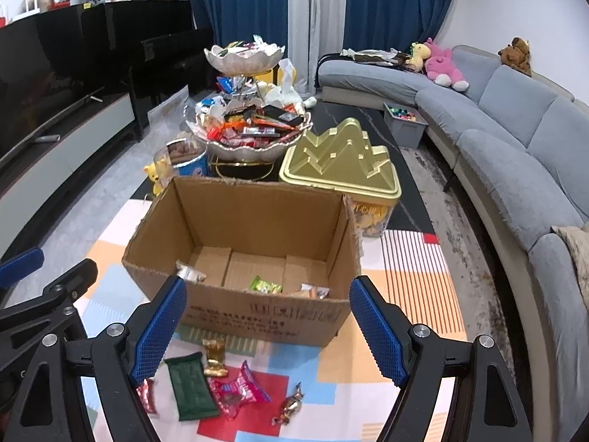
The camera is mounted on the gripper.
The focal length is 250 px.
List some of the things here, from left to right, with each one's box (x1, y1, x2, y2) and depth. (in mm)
1. cardboard box: [123, 177, 360, 347]; 396 mm
2. pink candy wrapper: [137, 378, 157, 415]; 229 mm
3. dark green snack packet: [165, 351, 220, 421]; 236 mm
4. gold wrapped candy: [203, 338, 228, 377]; 293 mm
5. red candy packet: [209, 361, 271, 419]; 229 mm
6. green candy packet: [249, 275, 283, 294]; 358 mm
7. gold wrapped candy: [271, 382, 304, 426]; 227 mm
8. gold lidded plastic container: [279, 118, 401, 237]; 379 mm
9. pink plush toy: [425, 38, 469, 92]; 1563 mm

